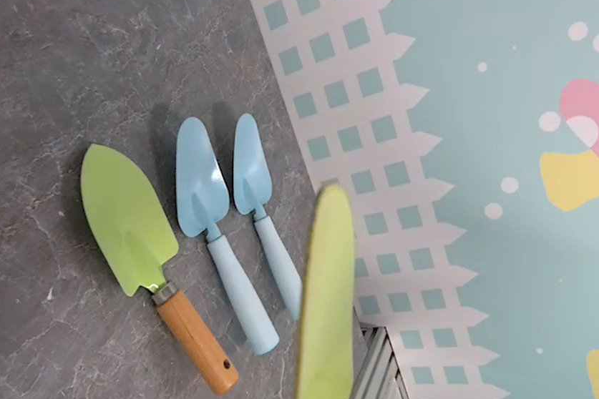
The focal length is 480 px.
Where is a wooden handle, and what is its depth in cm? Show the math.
Position in the image: (177, 312)
Opposite edges: (168, 299), (231, 388)
Size in the image = sqrt((231 - 168)^2 + (388 - 299)^2) = 109 px
Physical size: about 7.9 cm
Distance from the camera = focal length * physical size / size in the image = 480 * 7.9 / 109 = 34.8 cm
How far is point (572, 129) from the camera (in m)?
0.549
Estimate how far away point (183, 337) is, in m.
0.351
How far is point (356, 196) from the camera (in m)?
0.693
